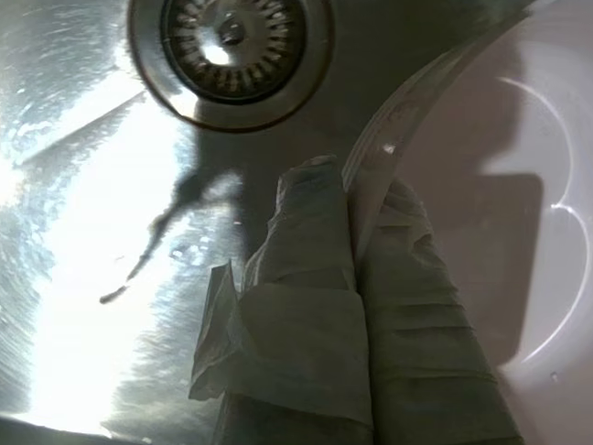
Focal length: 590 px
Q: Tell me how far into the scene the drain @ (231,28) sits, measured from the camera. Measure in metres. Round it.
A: 0.35 m
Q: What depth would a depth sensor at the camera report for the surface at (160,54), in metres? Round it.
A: 0.34 m
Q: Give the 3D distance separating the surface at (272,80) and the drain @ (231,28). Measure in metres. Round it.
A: 0.04 m
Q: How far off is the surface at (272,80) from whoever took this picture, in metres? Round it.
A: 0.35 m
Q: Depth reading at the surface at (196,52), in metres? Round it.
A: 0.35 m
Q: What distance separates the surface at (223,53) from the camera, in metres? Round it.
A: 0.35 m
